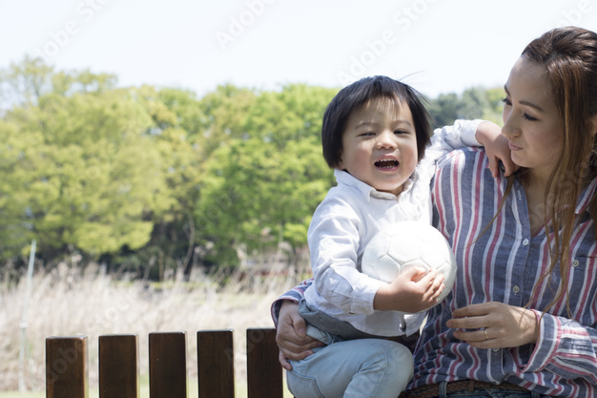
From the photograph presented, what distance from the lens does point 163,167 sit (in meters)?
33.0

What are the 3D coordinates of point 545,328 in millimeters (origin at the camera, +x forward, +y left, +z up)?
(1936, -665, -348)

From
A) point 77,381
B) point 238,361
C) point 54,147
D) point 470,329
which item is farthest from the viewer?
point 54,147

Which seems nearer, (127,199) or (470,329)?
(470,329)

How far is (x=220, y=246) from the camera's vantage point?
32860 millimetres

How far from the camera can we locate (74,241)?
29099 millimetres

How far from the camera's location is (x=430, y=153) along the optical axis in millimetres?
2356

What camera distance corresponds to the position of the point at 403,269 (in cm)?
190

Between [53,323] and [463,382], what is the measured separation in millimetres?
6854

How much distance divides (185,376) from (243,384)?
5713mm

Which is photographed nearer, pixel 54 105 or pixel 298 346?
pixel 298 346

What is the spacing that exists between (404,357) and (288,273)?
8.23 meters

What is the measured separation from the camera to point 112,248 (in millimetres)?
29554

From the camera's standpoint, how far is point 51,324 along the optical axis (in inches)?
319

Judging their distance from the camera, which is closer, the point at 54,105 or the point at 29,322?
the point at 29,322

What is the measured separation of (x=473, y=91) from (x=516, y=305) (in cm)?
3134

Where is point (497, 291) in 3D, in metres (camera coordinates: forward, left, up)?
(2.09, -0.58, -0.27)

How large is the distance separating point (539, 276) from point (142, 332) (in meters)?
6.56

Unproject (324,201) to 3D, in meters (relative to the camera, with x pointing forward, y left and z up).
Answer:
(2.13, -0.08, -0.01)

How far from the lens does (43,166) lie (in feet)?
90.6

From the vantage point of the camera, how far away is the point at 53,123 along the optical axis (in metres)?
27.9

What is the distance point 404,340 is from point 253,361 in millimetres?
498

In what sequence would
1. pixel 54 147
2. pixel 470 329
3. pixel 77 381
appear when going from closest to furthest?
pixel 470 329, pixel 77 381, pixel 54 147
